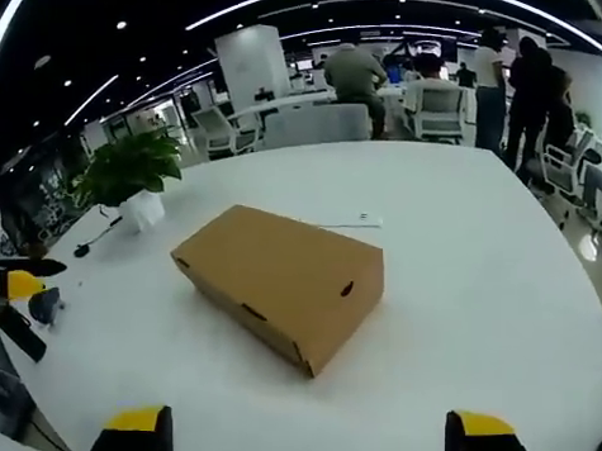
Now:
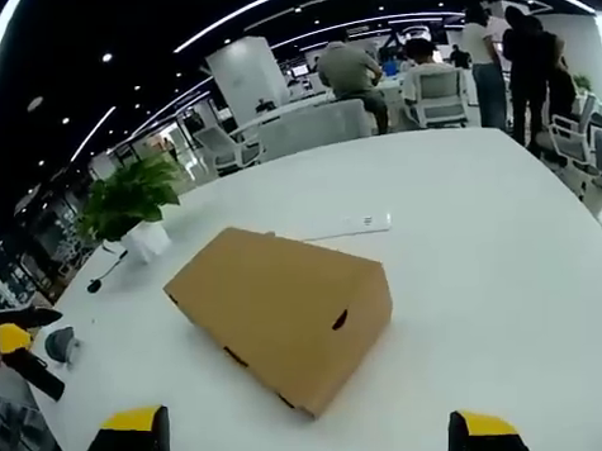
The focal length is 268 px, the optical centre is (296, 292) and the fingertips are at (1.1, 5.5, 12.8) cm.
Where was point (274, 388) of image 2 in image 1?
[282, 342]
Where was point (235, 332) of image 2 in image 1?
[251, 291]
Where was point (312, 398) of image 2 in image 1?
[315, 354]
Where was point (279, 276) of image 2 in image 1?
[290, 250]
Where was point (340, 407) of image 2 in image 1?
[335, 368]
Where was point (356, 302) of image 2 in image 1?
[360, 277]
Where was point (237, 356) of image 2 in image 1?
[253, 312]
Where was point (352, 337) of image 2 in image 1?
[352, 307]
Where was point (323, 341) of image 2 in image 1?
[332, 304]
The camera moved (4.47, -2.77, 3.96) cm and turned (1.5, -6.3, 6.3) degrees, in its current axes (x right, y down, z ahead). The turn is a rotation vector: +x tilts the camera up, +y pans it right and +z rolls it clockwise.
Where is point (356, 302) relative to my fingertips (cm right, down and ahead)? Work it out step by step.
Same point in image 1: (360, 277)
Lens distortion: small
Without the rotation = (360, 277) rotated by (-1.5, 6.3, -6.3) degrees = (390, 275)
Disparity in x = 390 − 356 = 34 px
Pixels from centre = 390 − 296 = 94 px
Depth = (focal length × move right − pixels from centre × move ahead) / disparity = (268 × 4.47 − 94 × 3.96) / 34 = (1197.96 − 372.24) / 34 = 825.72 / 34 = 24.3 cm
Right of the camera = (x − centre x) × depth / focal length = (356 − 296) × 24.3 / 268 = 5.4 cm
Down from the camera = (y − centre y) × depth / focal length = (302 − 292) × 24.3 / 268 = 0.9 cm
From the fingertips = (right, down, depth) − fingertips = (5.4, 0.9, 24.3) − (1.1, 5.5, 12.8) = (4.3, -4.6, 11.5) cm
Would closing now pinch that exact spot? no
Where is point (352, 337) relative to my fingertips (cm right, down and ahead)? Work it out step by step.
Same point in image 1: (352, 307)
Lens distortion: small
Without the rotation = (352, 307) rotated by (-1.5, 6.3, -6.3) degrees = (385, 307)
Disparity in x = 385 − 352 = 33 px
Pixels from centre = 385 − 296 = 89 px
Depth = (focal length × move right − pixels from centre × move ahead) / disparity = (268 × 4.47 − 89 × 3.96) / 33 = (1197.96 − 352.44) / 33 = 845.52 / 33 = 25.6 cm
Right of the camera ≈ 5.5 cm
Down from the camera ≈ 4.4 cm
From the fingertips = (right, down, depth) − fingertips = (5.5, 4.4, 25.6) − (1.1, 5.5, 12.8) = (4.4, -1.1, 12.8) cm
Would closing now pinch that exact spot? no
